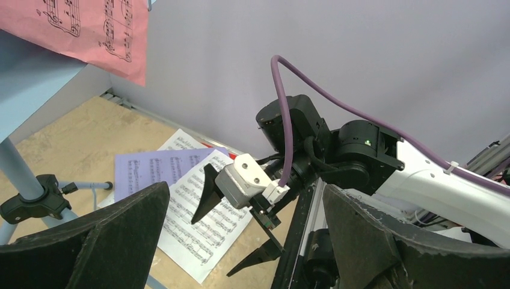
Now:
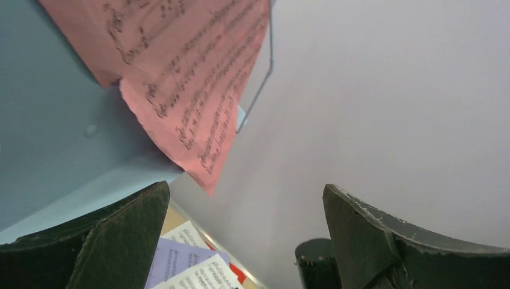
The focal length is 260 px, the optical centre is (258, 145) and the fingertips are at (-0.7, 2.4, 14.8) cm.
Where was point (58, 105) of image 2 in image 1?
out of view
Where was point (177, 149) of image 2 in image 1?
[56, 38]
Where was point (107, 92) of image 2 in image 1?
out of view
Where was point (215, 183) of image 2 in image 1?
[142, 72]
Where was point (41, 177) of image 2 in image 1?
out of view
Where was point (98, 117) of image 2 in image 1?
out of view
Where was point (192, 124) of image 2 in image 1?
[66, 5]
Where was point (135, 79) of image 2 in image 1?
out of view
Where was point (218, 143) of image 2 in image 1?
[125, 25]
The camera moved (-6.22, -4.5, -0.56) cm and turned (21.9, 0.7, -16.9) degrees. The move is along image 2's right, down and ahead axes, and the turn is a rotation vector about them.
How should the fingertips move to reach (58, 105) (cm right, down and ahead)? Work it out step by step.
In image 1: out of view, so can't triangulate
Depth: about 13.3 cm
Right of the camera = (x - centre x) * depth / focal length = (58 - 258) * 13.3 / 260 = -10.2 cm
Down from the camera = (y - centre y) * depth / focal length = (105 - 145) * 13.3 / 260 = -2.0 cm
Offset = (right, down, depth) - fingertips = (-10.2, -2.0, 13.3) - (-0.7, 2.4, 14.8) = (-9.5, -4.4, -1.5) cm
Between the fingers? no
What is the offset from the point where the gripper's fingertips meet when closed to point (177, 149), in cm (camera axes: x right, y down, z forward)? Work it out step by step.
In image 1: (56, 38)
Lens distortion: small
Corrected for the turn = (56, 38) rotated by (-21.9, -0.7, 16.9) degrees = (96, 93)
Shift in x = 96 - 177 = -81 px
Pixels from centre = 96 - 258 = -162 px
Depth = (focal length * move right - pixels from centre * move ahead) / shift = (260 * (-6.22) - (-162) * (-0.56)) / (-81) = (-1617.2 - 90.72) / (-81) = -1707.92 / (-81) = 21.1 cm
Right of the camera = (x - centre x) * depth / focal length = (177 - 258) * 21.1 / 260 = -6.6 cm
Down from the camera = (y - centre y) * depth / focal length = (149 - 145) * 21.1 / 260 = 0.3 cm
Offset = (right, down, depth) - fingertips = (-6.6, 0.3, 21.1) - (-0.7, 2.4, 14.8) = (-5.9, -2.1, 6.3) cm
Between the fingers? no
